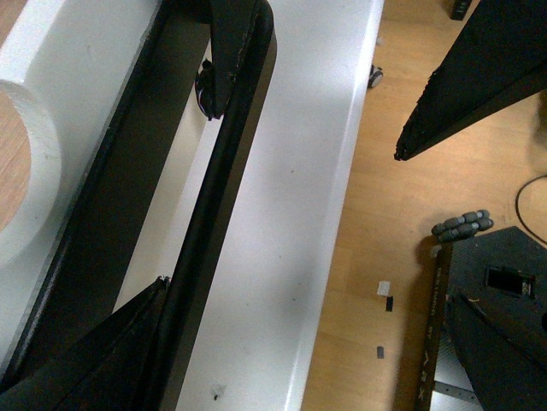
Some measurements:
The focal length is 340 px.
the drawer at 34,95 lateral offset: 6 cm left.
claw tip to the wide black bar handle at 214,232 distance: 3 cm.
